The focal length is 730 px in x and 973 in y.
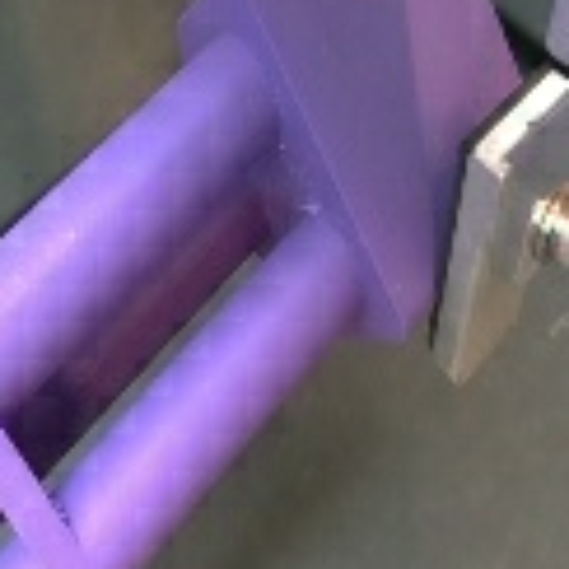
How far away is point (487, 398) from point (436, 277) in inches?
2.58

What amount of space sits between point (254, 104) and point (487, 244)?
0.04m

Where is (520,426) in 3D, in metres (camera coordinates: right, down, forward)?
(0.061, 0.028, 0.185)

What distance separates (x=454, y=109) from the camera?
0.14 m

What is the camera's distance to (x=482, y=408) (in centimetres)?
18.8

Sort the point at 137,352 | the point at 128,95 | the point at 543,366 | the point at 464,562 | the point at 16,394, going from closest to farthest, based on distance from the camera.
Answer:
the point at 16,394 → the point at 137,352 → the point at 464,562 → the point at 543,366 → the point at 128,95

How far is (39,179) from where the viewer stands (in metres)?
0.22

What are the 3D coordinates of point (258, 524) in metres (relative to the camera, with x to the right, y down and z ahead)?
(-0.006, 0.044, 0.176)

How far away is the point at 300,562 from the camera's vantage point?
0.17 m

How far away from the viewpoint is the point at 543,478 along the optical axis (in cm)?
17.8

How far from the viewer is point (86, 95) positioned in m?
0.22

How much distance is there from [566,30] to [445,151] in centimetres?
3.4

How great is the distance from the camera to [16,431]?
12.7 centimetres

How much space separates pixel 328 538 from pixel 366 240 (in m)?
0.07

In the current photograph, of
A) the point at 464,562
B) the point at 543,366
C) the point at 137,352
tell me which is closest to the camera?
the point at 137,352

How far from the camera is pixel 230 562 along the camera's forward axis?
172 millimetres

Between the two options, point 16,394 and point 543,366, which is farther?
point 543,366

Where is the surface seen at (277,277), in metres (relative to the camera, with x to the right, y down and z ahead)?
(-0.001, -0.001, 0.128)

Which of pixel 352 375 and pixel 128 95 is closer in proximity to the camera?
pixel 352 375

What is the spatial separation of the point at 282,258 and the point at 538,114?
1.81 inches

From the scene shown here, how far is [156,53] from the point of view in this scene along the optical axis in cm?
23.3

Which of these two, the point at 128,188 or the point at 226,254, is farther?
the point at 226,254

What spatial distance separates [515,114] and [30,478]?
3.33 inches
